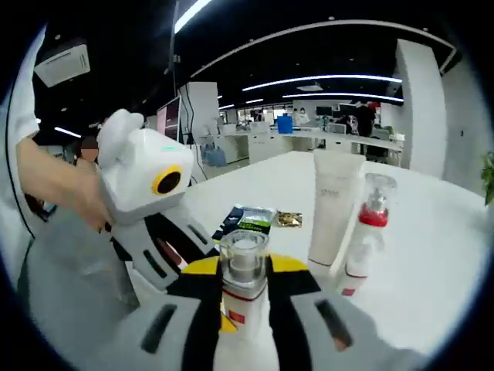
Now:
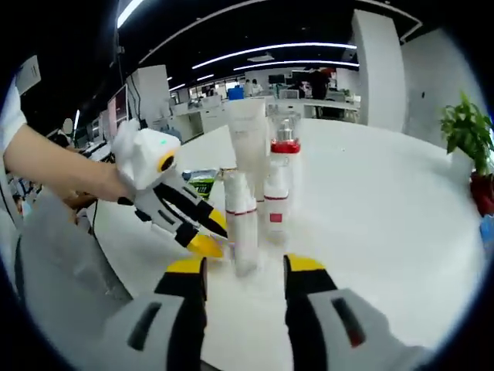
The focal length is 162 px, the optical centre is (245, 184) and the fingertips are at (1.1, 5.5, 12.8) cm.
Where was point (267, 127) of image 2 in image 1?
[360, 192]
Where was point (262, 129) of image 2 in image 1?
[355, 193]
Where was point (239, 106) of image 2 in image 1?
[331, 162]
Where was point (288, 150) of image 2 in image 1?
[378, 223]
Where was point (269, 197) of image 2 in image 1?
[351, 275]
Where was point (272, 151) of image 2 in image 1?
[360, 221]
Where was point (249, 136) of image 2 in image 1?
[339, 198]
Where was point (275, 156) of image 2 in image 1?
[362, 227]
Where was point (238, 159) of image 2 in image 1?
[318, 221]
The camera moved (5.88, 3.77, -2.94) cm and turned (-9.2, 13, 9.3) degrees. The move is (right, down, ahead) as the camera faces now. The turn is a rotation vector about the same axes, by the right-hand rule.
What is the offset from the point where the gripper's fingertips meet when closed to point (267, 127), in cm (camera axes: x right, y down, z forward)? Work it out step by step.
Match in image 1: (360, 192)
Lens distortion: too large to triangulate
Estimated depth ≈ 19.5 cm
Right of the camera ≈ 2.7 cm
Down from the camera ≈ -7.1 cm
Offset = (right, down, depth) - fingertips = (2.7, -7.1, 19.5) - (1.1, 5.5, 12.8) = (1.6, -12.6, 6.7) cm
Would the fingertips close on that exact spot? no
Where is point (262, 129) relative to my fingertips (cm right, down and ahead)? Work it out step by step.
Match in image 1: (355, 193)
Lens distortion: too large to triangulate
Estimated depth ≈ 19.6 cm
Right of the camera ≈ 2.2 cm
Down from the camera ≈ -6.9 cm
Offset = (right, down, depth) - fingertips = (2.2, -6.9, 19.6) - (1.1, 5.5, 12.8) = (1.1, -12.4, 6.8) cm
Would the fingertips close on that exact spot? no
